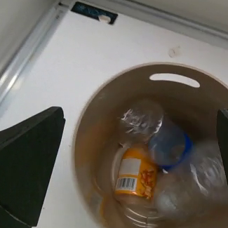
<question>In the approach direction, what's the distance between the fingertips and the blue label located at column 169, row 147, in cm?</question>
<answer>9.2 cm.</answer>
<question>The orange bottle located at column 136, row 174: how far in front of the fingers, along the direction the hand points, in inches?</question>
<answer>2.4 in.</answer>
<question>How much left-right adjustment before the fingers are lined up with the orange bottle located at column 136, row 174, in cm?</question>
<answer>1.1 cm left.</answer>
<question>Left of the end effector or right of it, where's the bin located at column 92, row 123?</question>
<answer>Left.</answer>
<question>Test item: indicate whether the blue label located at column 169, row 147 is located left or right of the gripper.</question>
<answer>Right.</answer>
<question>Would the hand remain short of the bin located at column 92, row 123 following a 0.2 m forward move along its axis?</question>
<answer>No.</answer>
